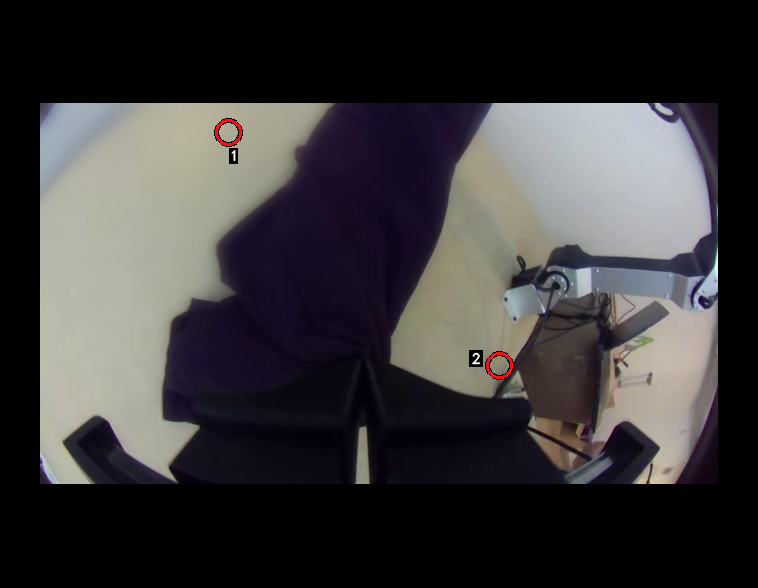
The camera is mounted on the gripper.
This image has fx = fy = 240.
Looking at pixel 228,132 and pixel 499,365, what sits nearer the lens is pixel 228,132.
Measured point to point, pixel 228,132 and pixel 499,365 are 21.1 in apart.
